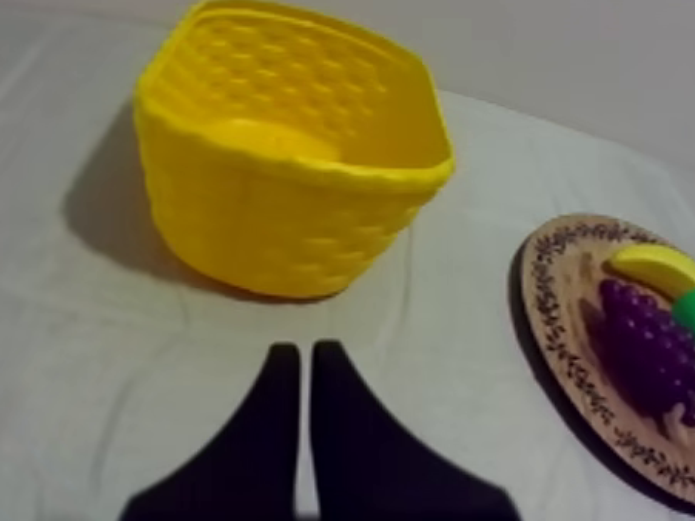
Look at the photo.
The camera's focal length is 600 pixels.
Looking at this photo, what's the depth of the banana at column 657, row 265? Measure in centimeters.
48.2cm.
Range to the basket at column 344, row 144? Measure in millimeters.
517mm.
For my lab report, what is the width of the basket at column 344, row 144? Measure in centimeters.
17.2cm.
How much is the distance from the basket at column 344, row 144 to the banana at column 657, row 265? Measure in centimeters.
31.5cm.
